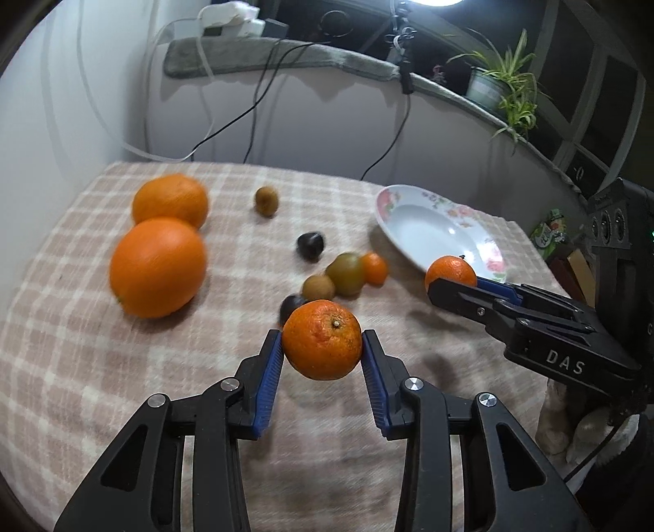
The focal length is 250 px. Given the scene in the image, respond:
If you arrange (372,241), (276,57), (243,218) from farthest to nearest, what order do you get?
(276,57), (372,241), (243,218)

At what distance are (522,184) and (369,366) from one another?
788 mm

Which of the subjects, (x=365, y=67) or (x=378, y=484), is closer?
(x=378, y=484)

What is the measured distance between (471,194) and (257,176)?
563 millimetres

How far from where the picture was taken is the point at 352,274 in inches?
7.61

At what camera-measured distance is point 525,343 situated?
0.08 m

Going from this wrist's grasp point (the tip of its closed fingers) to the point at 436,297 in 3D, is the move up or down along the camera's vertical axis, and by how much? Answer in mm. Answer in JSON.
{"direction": "up", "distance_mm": 19}

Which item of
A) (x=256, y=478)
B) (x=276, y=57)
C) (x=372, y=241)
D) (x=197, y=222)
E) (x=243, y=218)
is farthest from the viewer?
(x=276, y=57)

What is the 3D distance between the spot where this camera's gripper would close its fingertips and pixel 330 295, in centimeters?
5.7

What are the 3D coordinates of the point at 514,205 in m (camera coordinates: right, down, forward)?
(0.605, -0.209, 0.597)

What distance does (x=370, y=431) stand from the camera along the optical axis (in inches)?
5.26

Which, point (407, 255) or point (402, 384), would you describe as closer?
point (402, 384)

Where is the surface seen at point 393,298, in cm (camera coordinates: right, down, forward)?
(6.4, 2.3, 21.7)

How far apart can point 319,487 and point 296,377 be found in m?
0.07

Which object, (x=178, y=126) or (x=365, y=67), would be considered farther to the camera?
(x=178, y=126)

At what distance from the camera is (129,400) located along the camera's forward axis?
10.6 cm

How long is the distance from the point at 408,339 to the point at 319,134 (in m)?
0.42

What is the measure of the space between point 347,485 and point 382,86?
549mm

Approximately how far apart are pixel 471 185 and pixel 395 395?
0.66 m

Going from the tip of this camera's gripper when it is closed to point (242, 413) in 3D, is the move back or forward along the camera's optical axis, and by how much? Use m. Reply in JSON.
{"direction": "back", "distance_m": 0.063}

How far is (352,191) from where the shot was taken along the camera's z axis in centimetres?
33.0

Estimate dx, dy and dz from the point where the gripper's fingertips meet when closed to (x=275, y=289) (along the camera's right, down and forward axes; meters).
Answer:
(-0.036, -0.022, 0.065)

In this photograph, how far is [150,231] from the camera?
12.9 centimetres

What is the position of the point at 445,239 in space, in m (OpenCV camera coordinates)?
(0.159, -0.042, 0.294)

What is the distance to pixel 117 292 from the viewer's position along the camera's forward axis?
11.6cm

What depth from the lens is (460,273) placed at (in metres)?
0.15

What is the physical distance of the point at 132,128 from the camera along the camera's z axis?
311 millimetres
